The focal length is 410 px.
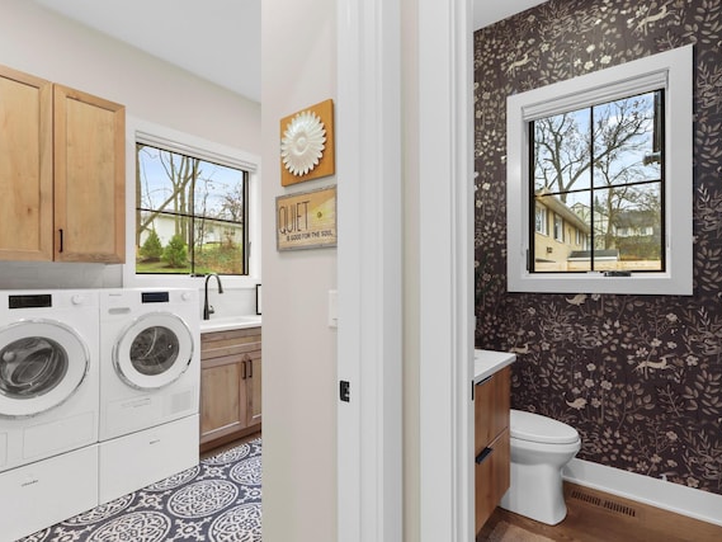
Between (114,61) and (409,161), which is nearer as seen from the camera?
(409,161)

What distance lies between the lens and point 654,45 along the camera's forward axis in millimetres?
2154

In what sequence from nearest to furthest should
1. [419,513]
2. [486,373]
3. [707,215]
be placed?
[419,513] < [486,373] < [707,215]

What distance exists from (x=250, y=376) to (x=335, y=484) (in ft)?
6.71

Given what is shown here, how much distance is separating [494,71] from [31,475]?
3.42m

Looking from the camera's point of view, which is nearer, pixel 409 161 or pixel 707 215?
pixel 409 161

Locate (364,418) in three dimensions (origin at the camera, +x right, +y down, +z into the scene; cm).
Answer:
(1, 36, 100)

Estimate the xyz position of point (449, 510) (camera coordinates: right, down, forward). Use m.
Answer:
(0.22, 0.59, 1.00)

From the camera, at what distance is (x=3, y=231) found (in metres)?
1.97

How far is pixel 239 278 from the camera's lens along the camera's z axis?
3615 mm

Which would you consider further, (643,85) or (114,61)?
(114,61)

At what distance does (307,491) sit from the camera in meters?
1.18

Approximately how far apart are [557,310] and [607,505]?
104 centimetres

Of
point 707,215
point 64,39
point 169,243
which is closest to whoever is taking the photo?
point 707,215

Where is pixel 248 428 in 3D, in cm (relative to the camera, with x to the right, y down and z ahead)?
(-84, 117, 302)

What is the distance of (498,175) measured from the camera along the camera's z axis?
266 centimetres

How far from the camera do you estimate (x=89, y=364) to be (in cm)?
207

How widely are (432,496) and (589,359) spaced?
172 centimetres

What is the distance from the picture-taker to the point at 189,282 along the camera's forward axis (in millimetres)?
3245

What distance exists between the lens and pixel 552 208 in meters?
2.61

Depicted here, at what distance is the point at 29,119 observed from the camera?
6.75ft

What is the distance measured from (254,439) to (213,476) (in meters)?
0.58

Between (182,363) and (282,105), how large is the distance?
1.86 meters
